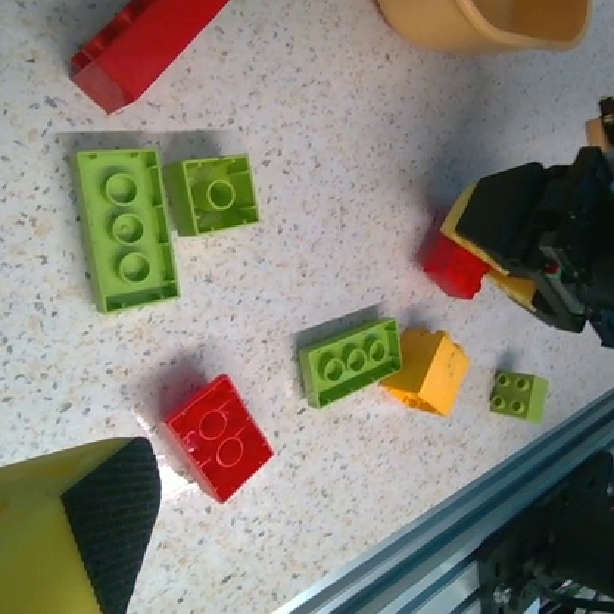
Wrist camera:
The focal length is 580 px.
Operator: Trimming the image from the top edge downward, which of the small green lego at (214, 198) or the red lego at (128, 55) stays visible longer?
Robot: the small green lego
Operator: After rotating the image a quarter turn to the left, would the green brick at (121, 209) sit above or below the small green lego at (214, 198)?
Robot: below
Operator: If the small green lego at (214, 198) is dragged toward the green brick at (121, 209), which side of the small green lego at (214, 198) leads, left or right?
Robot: left
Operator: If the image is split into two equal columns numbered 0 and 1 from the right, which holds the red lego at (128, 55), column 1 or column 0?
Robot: column 1
